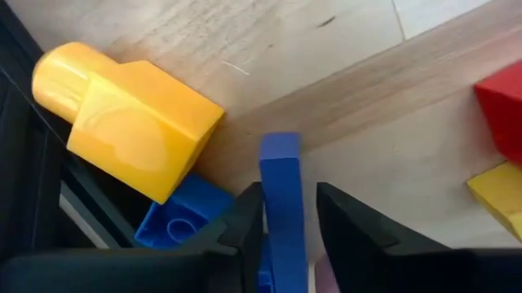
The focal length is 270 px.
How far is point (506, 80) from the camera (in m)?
0.08
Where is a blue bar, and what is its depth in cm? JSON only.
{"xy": [280, 183], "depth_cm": 8.9}
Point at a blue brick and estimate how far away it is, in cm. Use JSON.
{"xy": [176, 220], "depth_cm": 10.3}
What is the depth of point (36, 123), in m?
0.10
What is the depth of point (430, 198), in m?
0.11
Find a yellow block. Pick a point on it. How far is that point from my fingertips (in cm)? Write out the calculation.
Where the fingertips would meet: at (287, 195), depth ~ 11.0 cm
Yellow block: at (130, 114), depth ~ 7.9 cm
Ahead = object depth - fingertip depth = 7.9 - 11.0 = -3.1 cm
Right of the fingertips ~ -5.0 cm
Down from the fingertips ~ -3.0 cm
Straight-line distance = sqrt(ahead**2 + right**2 + down**2) = sqrt((-3.1)**2 + (-5.0)**2 + (-3.0)**2) = 6.6 cm
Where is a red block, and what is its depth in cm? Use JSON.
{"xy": [502, 102], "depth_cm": 8.2}
